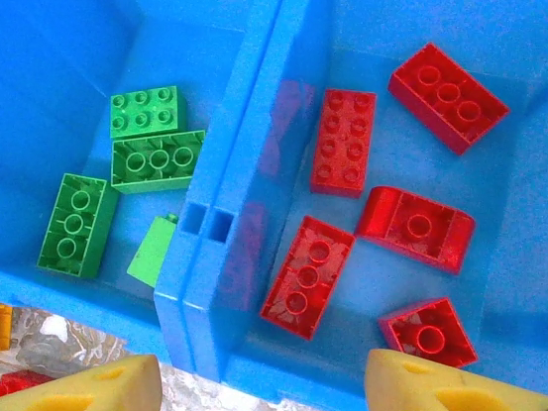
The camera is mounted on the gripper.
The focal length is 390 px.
To get to the green lego located at (155, 110), must the blue bin located at (340, 36) move right or left in the picture?

left

As the image shows it, is the green brick located at (84, 208) left or right of the blue bin located at (340, 36)?

left

For moving the blue bin located at (340, 36) to the green lego located at (155, 110), state the direction in the image: up or down.

down

Tell me whether the blue bin located at (340, 36) needs to go down or up in the image to reach the green brick located at (84, 208).

down

